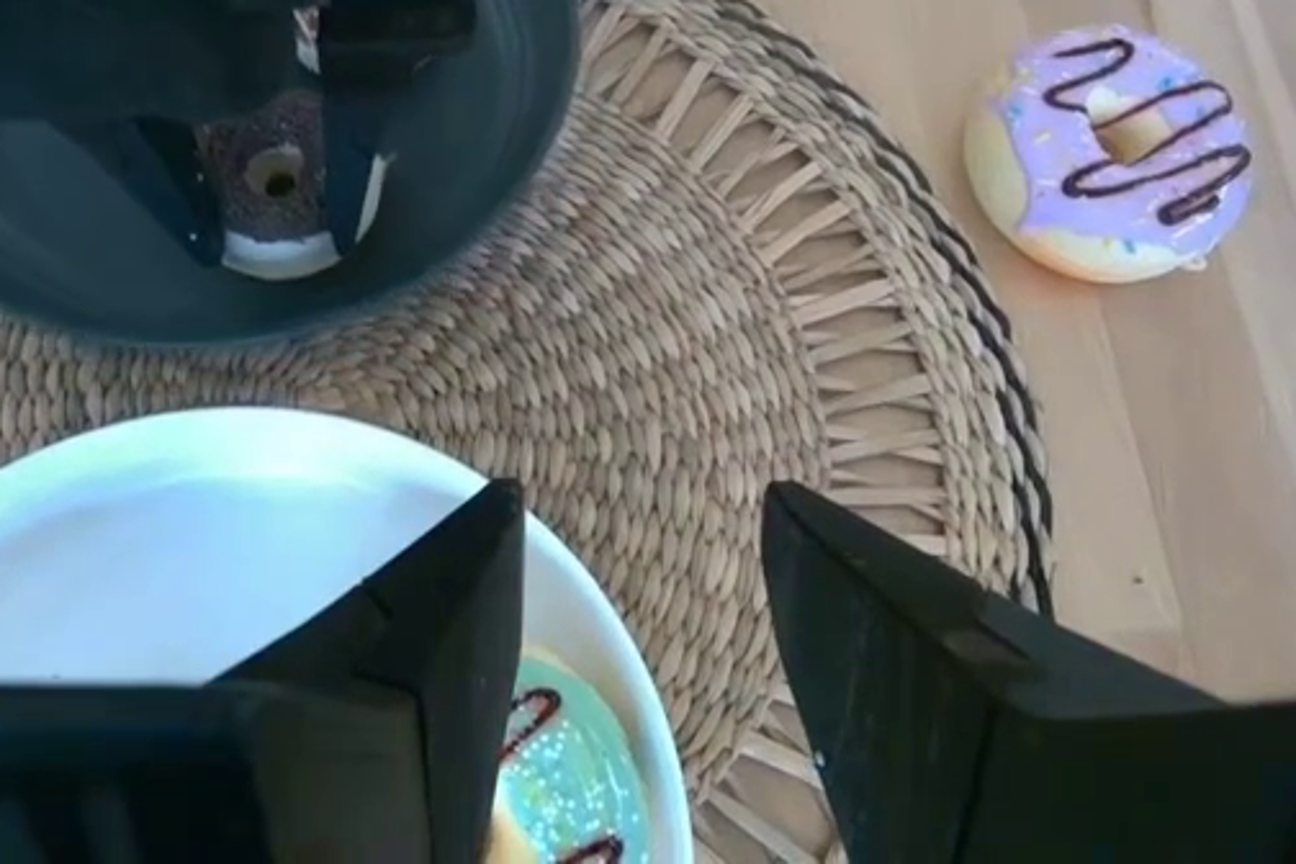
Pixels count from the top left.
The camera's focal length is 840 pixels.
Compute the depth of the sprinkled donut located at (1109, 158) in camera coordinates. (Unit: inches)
9.7 inches from the camera.

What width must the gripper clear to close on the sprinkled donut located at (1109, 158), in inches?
I'd estimate 3.1 inches.

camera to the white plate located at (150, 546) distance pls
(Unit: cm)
I'd estimate 20.0 centimeters.

